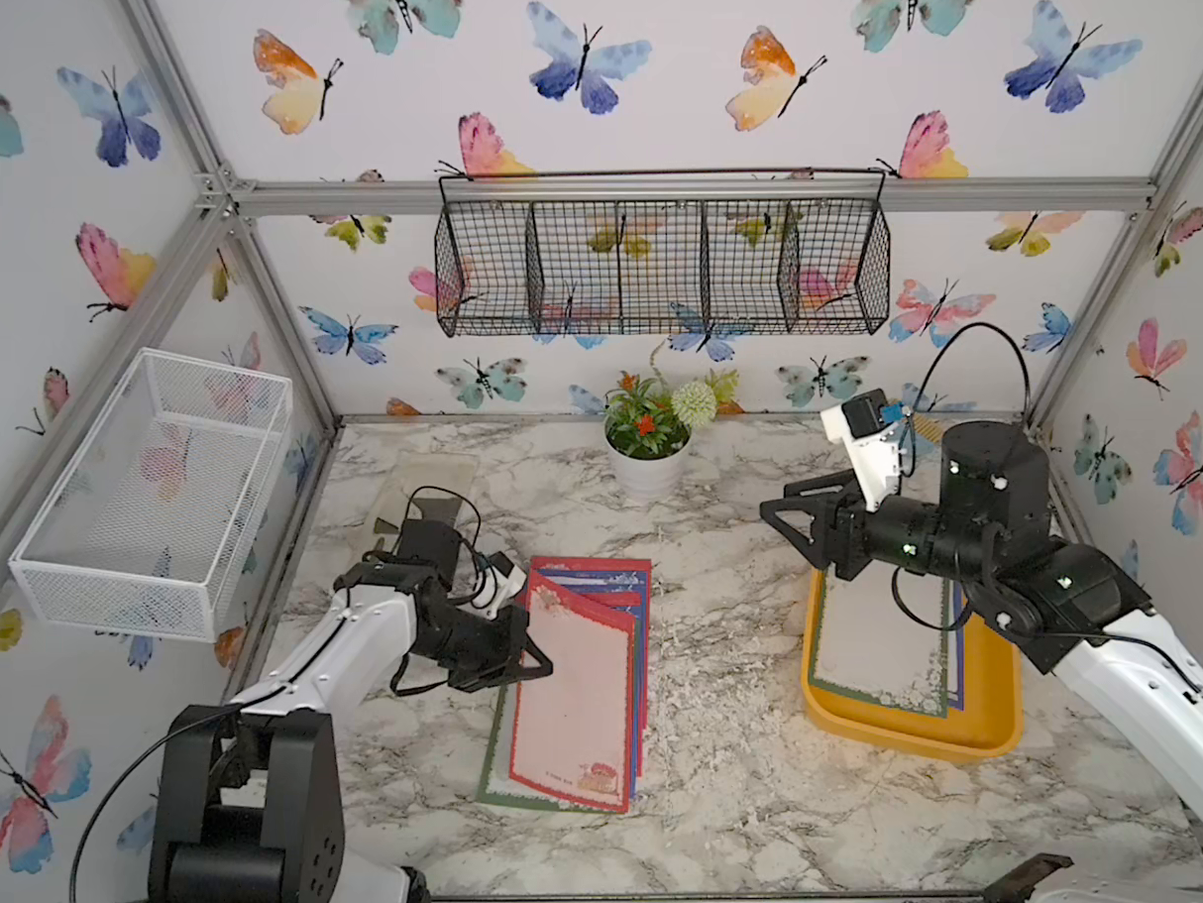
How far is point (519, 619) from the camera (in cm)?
78.3
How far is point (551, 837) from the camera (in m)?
0.827
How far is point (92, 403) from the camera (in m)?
0.697
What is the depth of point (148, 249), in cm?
84.7
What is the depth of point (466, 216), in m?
0.954
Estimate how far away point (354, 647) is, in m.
0.548
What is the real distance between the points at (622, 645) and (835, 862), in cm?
34.8
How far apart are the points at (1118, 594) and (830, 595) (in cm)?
52.2
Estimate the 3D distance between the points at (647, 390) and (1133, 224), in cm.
67.1
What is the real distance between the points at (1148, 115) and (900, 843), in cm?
89.9
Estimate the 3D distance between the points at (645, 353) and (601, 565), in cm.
30.5
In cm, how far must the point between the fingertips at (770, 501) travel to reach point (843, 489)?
8.4
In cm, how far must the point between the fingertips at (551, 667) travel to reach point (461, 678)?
10.7
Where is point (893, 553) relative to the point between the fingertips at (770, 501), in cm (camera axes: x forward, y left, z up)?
-8.7, -8.4, -4.1
